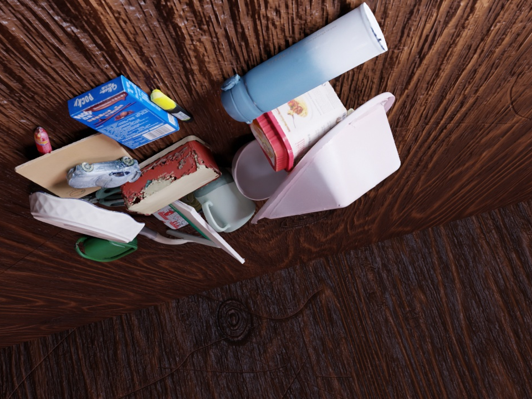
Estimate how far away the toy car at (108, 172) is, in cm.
82.6
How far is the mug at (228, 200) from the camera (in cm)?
96.9
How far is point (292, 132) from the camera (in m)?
0.72
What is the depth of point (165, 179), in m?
0.85
